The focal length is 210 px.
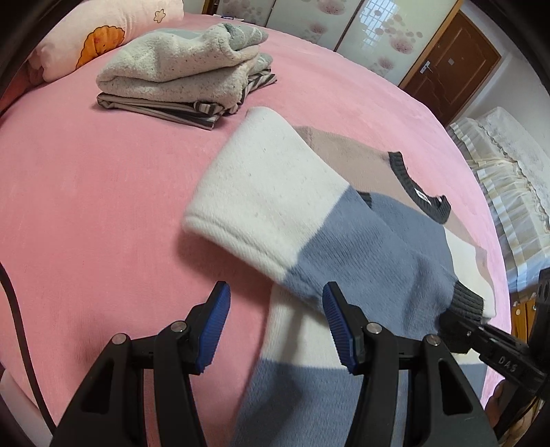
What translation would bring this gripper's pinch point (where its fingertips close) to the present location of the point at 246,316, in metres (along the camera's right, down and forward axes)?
(-0.018, 0.022, 0.009)

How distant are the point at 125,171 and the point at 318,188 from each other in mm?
183

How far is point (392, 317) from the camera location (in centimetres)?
15.7

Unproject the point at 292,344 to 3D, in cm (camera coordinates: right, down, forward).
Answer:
(1.2, 7.4, 13.0)

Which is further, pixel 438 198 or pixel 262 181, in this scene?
pixel 438 198

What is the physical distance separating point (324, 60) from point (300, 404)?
99.7 centimetres

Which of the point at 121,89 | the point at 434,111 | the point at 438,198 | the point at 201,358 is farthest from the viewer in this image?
the point at 434,111

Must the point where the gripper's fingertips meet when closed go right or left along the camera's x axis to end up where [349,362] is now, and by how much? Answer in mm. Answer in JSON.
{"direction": "right", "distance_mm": 29}

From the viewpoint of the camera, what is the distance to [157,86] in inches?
7.44

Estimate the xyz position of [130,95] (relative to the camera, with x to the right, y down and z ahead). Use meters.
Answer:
(-0.190, -0.184, 0.188)

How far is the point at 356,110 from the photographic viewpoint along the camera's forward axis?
1.259 ft

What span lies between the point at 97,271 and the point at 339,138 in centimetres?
29.8

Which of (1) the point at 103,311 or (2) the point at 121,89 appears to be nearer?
(1) the point at 103,311

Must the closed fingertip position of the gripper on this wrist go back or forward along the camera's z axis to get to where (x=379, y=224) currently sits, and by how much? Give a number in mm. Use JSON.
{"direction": "forward", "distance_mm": 56}

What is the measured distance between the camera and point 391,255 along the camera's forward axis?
0.177 m

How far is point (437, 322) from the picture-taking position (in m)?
0.155

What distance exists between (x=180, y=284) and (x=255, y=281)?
5.4 centimetres

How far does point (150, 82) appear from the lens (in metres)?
0.185

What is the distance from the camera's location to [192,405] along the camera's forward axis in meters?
0.042

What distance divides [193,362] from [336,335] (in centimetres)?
6.4

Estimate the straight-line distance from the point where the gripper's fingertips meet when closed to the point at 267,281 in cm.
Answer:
2.4

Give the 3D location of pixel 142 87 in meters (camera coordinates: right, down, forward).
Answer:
(-0.169, -0.189, 0.183)

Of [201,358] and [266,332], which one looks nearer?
[201,358]

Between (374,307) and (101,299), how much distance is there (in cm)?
21.0

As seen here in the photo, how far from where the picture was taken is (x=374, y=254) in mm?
169

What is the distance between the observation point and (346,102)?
392 mm

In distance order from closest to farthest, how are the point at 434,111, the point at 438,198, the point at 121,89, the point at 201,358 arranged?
the point at 201,358 → the point at 121,89 → the point at 438,198 → the point at 434,111
